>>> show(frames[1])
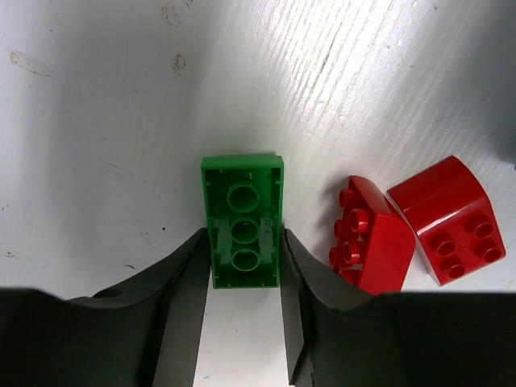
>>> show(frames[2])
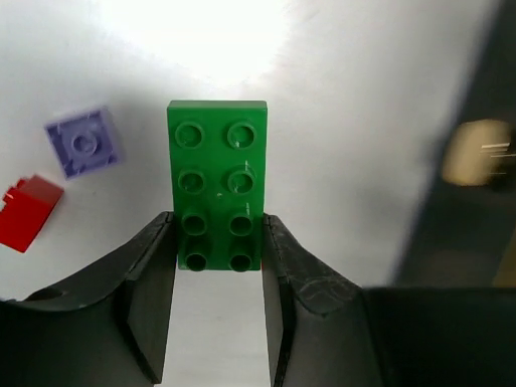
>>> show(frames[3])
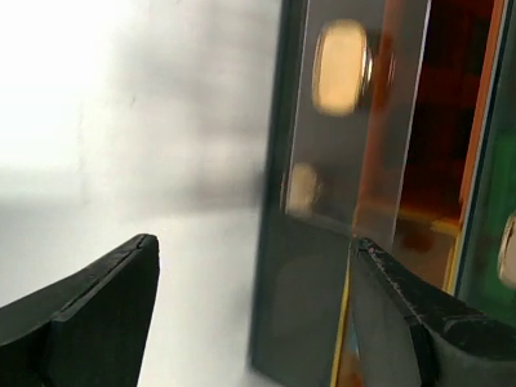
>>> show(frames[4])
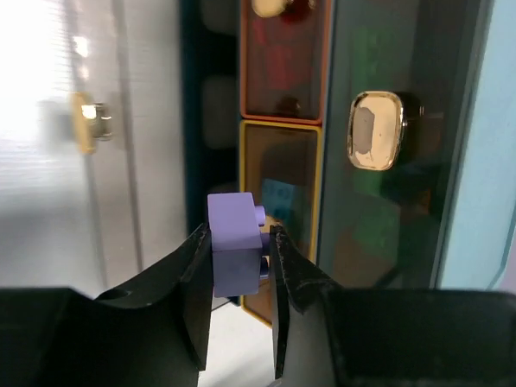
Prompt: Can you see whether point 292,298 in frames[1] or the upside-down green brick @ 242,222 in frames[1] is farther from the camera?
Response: the upside-down green brick @ 242,222 in frames[1]

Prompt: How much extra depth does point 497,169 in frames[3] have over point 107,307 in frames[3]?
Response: about 17.4cm

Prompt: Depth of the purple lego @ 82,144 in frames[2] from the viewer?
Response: about 20.8cm

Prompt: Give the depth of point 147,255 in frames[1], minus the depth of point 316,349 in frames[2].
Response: 10.1cm

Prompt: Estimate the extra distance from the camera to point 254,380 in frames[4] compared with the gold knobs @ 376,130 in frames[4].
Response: about 31.7cm

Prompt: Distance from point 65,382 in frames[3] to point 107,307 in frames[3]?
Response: about 2.2cm

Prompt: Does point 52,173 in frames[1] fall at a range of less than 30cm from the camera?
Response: yes

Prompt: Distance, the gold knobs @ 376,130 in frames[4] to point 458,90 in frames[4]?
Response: about 3.9cm

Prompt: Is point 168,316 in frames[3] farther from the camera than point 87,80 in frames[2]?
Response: yes

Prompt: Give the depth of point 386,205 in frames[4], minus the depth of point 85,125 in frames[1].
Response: 6.7cm

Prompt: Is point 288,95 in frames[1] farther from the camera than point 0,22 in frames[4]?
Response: no

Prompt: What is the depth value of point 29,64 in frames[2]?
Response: about 20.5cm

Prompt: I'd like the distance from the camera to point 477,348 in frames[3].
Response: about 6.7cm

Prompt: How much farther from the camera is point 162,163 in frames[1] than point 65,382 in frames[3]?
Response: 4.6cm

